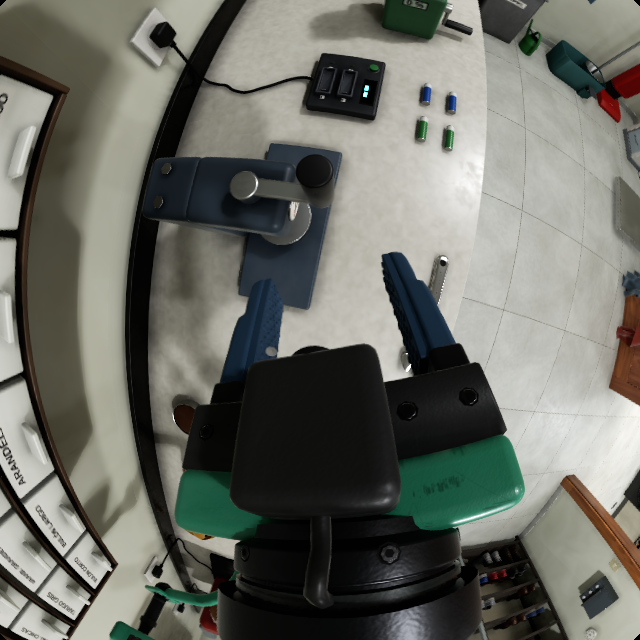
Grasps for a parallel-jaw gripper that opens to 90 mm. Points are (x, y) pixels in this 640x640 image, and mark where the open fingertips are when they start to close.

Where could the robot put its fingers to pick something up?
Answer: [[411, 127], [432, 133]]

